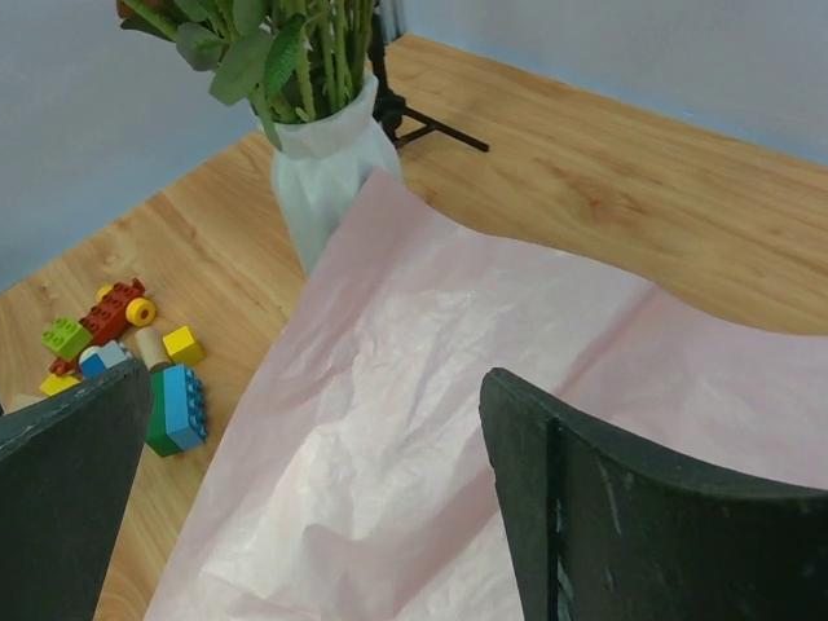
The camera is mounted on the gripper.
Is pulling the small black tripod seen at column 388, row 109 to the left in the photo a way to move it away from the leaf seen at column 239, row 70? no
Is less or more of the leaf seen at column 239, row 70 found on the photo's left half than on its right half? more
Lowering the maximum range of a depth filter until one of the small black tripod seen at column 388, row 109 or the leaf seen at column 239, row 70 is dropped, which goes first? the small black tripod
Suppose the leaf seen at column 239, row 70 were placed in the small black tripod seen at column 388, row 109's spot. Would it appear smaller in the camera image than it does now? yes
